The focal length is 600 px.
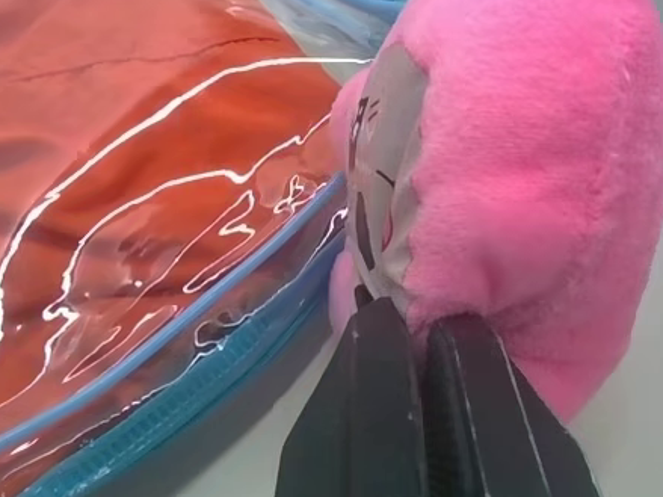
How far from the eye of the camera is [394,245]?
8.8 cm

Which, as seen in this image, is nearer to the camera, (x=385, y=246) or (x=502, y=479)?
(x=502, y=479)

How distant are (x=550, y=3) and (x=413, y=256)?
3.9 centimetres

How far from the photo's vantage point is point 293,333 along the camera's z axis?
154 mm

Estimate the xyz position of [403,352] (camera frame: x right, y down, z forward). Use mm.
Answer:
(9, 13, 74)

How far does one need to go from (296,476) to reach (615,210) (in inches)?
2.15

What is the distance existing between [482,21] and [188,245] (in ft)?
0.308

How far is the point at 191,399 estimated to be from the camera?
0.470 feet

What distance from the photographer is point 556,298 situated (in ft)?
0.273

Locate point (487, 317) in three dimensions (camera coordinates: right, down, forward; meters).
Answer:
(0.022, 0.010, 0.083)

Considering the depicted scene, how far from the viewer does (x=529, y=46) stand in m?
0.080

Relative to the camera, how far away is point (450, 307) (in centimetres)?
8.0

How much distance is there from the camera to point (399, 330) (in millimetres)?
78

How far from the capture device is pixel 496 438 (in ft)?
0.200

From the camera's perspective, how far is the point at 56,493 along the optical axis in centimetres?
14.1

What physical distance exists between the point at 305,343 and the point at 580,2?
10.6 centimetres

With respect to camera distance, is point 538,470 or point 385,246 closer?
point 538,470

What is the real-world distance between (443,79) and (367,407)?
47 mm

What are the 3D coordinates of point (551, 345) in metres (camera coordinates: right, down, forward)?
(0.034, 0.015, 0.089)

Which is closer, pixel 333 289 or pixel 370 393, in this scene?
pixel 370 393

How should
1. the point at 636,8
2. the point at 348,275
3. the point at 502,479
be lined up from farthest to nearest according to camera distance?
the point at 348,275 → the point at 636,8 → the point at 502,479

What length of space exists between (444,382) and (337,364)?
0.044ft

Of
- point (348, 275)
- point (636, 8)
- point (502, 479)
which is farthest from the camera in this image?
point (348, 275)
